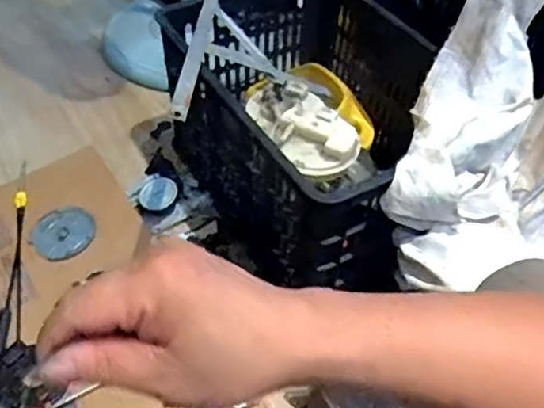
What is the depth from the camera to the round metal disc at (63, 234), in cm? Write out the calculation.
Opposite edges: (30, 234), (96, 234)
Actual size across the line of sight ~ 10.6 cm
Size in the image = 96 - 30 = 66 px
Focal length ~ 620 px
Depth = focal length * actual size / size in the image = 620 * 10.6 / 66 = 99.6 cm
